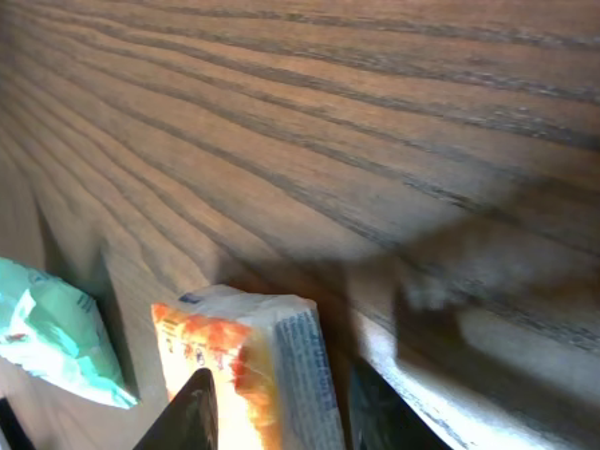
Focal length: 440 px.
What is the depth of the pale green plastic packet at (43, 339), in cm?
22.5
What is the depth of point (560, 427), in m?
0.078
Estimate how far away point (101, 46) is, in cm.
16.9
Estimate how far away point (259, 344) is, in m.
0.102
